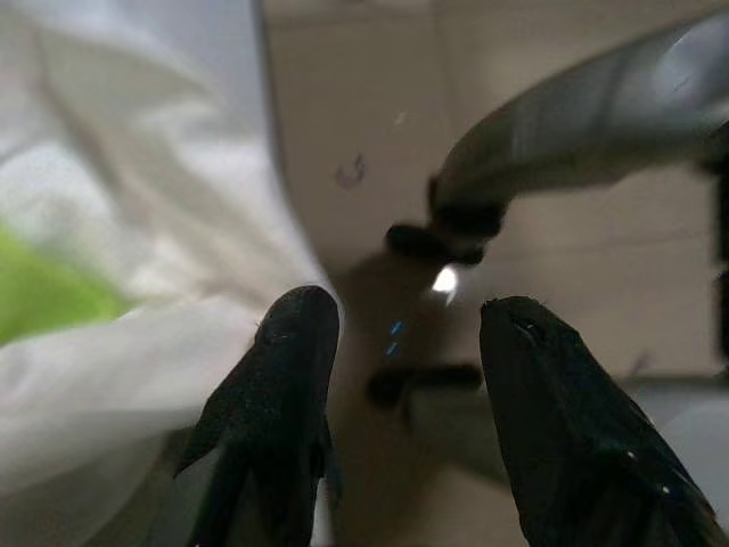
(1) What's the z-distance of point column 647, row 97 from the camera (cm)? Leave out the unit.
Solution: 26.2
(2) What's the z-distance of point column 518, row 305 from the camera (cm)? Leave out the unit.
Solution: 8.8
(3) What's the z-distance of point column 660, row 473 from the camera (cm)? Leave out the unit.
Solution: 5.7
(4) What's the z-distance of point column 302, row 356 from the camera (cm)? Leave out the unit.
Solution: 7.2
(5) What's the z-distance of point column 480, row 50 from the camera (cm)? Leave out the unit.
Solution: 90.1
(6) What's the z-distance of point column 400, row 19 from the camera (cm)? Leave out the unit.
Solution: 91.0
